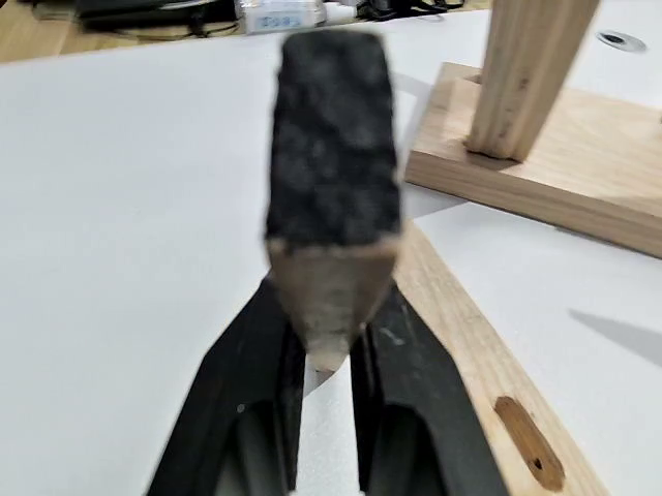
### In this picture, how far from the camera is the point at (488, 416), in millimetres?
135 millimetres from the camera.

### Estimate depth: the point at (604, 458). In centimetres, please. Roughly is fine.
About 13 centimetres.

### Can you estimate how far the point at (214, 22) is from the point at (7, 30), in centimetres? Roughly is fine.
Estimated: 29 centimetres.

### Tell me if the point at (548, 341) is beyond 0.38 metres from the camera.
No

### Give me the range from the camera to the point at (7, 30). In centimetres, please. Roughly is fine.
I'd estimate 39 centimetres.

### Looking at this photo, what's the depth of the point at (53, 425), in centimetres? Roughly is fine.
Estimated at 13 centimetres.

